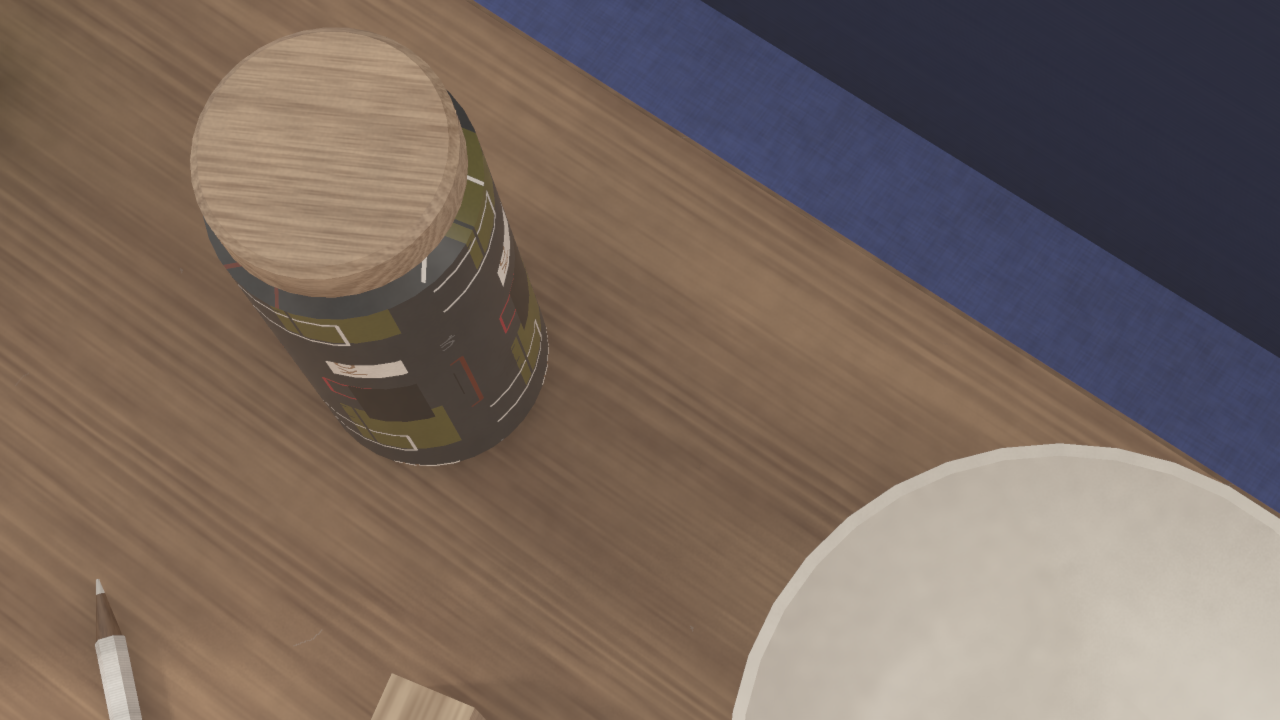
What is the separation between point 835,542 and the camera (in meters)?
0.520

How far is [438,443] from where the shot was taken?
56.0cm

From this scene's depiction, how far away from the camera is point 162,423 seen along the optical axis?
23.40 inches

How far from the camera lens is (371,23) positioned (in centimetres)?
62.6

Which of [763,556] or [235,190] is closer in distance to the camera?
[235,190]

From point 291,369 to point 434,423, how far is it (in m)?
0.069

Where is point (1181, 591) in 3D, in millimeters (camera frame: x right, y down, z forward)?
(132, 56, 541)

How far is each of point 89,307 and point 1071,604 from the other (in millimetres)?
274

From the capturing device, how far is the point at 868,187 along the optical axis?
1261 mm

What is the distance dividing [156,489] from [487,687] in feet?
0.343

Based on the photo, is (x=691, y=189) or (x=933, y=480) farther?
(x=691, y=189)

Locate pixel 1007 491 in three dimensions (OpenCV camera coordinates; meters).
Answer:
(0.088, 0.032, 0.533)

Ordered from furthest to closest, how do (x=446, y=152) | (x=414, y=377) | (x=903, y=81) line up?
1. (x=903, y=81)
2. (x=414, y=377)
3. (x=446, y=152)

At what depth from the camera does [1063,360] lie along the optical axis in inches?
48.08

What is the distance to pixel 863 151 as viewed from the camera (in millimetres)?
1268

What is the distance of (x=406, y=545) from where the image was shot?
57.9 centimetres

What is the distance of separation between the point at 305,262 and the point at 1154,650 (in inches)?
9.33
